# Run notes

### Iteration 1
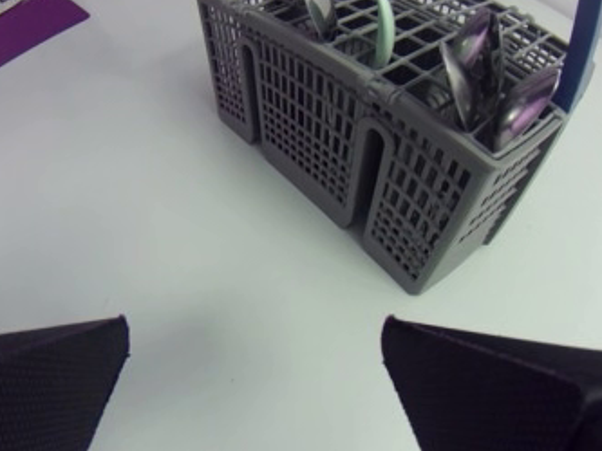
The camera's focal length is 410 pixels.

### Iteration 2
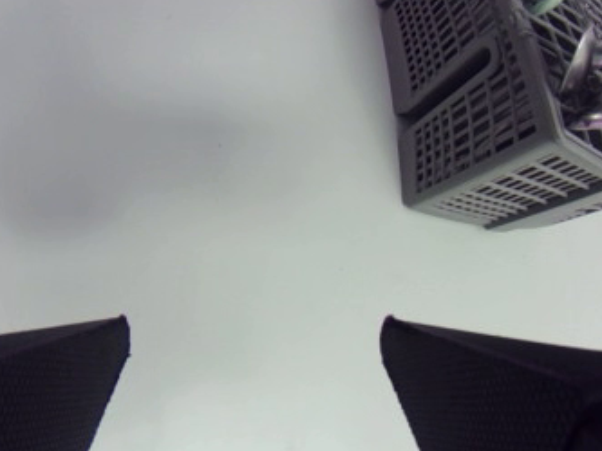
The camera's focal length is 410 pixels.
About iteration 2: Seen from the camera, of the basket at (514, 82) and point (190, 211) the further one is point (190, 211).
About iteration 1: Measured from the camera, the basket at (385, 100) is 15.6 cm away.
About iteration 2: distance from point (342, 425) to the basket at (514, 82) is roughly 18.7 cm
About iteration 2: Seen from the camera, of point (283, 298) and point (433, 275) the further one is point (433, 275).
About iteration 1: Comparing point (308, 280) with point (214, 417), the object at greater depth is point (308, 280).
